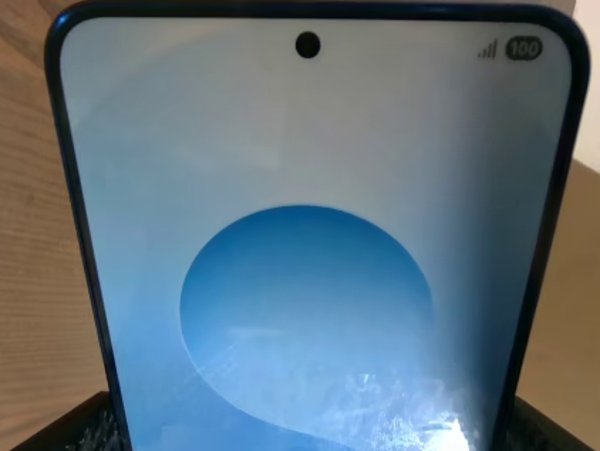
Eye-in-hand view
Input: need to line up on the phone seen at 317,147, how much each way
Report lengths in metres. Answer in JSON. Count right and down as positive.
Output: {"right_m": 0.002, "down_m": -0.056}
